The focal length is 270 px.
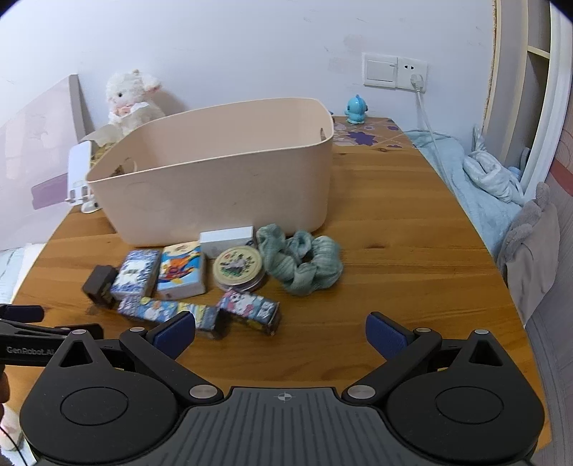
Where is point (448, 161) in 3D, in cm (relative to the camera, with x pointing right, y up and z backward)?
(38.5, 21.5, -52.3)

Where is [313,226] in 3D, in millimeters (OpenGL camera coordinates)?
(32, 29, -300)

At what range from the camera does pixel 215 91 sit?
1.872 ft

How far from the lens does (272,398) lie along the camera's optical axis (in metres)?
0.055

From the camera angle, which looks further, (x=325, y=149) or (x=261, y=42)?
(x=261, y=42)

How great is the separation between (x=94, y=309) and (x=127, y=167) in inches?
8.57

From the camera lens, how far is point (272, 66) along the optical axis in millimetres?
527

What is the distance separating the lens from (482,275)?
24.9 cm

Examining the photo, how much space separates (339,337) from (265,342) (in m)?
0.065

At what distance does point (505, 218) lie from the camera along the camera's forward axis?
0.427 m

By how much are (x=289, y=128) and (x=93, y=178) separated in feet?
0.962

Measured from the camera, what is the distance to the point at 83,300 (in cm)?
26.8

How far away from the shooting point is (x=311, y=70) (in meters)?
0.534

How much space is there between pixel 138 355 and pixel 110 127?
0.526m

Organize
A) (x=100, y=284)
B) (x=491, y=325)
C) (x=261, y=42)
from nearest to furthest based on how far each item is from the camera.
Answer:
1. (x=491, y=325)
2. (x=100, y=284)
3. (x=261, y=42)

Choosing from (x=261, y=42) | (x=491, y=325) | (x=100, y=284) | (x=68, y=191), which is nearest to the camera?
(x=491, y=325)

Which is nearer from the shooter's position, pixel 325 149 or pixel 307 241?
pixel 325 149

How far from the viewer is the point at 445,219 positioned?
1.045 feet

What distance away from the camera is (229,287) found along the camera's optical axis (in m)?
0.249

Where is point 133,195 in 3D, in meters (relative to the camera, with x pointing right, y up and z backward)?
(-0.159, 0.060, -0.243)

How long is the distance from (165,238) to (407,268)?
0.278m

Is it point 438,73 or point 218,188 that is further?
point 438,73

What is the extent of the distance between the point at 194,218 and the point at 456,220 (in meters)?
0.337
